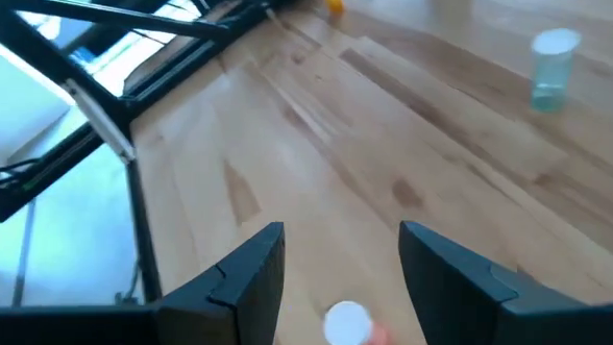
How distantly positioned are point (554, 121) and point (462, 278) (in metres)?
0.268

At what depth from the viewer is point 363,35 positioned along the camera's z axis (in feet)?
1.453

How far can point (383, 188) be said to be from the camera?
302 millimetres

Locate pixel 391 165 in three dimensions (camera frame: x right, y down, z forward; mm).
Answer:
(79, -7, 312)

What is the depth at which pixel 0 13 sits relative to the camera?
1.452ft

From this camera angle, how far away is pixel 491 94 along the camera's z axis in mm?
307

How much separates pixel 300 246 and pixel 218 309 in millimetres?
254

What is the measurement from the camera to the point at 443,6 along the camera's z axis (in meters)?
0.406

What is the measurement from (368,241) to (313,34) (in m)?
0.340

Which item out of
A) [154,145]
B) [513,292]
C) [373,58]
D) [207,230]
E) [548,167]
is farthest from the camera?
[154,145]

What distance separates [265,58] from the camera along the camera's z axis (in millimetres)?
518

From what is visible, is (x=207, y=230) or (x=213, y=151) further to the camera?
(x=213, y=151)

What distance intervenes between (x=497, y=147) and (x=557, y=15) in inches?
6.56

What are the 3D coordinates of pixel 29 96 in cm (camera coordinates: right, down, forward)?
(-233.5, -64.2, 289.1)

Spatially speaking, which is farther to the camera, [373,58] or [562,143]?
[373,58]

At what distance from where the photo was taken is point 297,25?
531mm

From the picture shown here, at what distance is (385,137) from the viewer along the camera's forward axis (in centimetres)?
33.3

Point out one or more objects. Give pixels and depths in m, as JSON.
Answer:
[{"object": "pink bottle", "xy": [349, 327], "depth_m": 0.193}]
